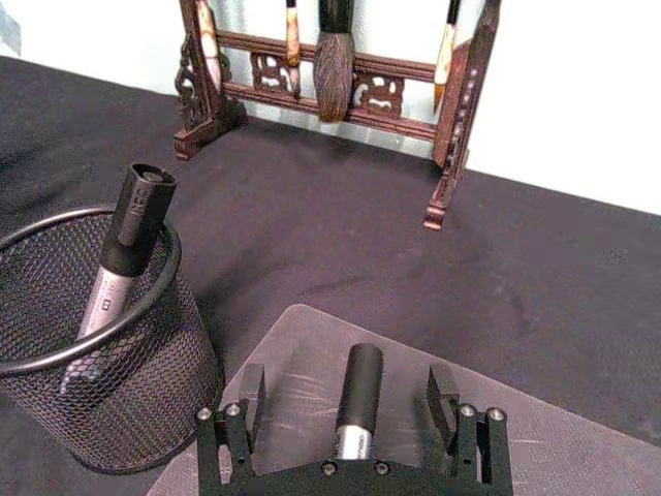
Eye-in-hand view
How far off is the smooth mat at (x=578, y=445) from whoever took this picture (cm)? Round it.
20 centimetres.

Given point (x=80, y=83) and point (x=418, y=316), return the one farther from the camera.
Point (x=80, y=83).

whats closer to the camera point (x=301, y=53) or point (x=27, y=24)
Point (x=301, y=53).

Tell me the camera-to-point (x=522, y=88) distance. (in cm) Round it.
32 centimetres.

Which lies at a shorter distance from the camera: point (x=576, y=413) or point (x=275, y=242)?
Point (x=576, y=413).

